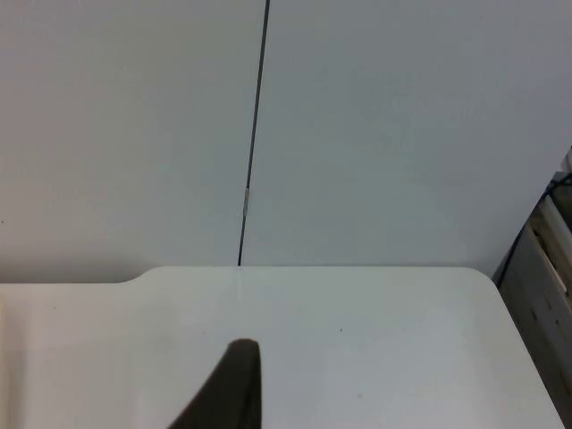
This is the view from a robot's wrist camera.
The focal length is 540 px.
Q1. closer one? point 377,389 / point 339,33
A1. Point 339,33 is the nearer one.

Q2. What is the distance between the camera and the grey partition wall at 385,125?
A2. 0.637 meters from the camera.

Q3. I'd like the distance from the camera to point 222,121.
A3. 0.606 meters from the camera.

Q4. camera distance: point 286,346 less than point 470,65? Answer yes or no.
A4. No

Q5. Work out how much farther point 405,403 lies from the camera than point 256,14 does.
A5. That's about 0.134 meters.

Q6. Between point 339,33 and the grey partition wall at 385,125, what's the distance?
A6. I get 0.132 meters.

